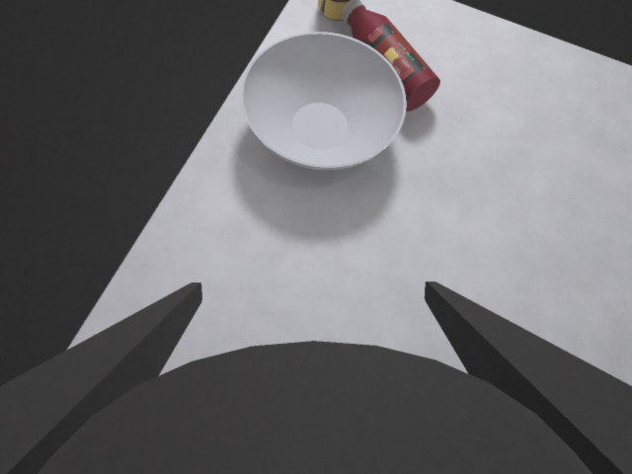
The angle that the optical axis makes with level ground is 69°.
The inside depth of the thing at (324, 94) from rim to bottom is 56 millimeters.
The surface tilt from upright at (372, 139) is 48°.
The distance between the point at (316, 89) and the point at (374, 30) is 99 millimeters.
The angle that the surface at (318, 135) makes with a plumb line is 90°.
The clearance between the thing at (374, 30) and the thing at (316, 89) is 13 millimeters.
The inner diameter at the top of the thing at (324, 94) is 177 millimeters.
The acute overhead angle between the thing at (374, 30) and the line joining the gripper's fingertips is 59°.
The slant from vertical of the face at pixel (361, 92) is 51°.
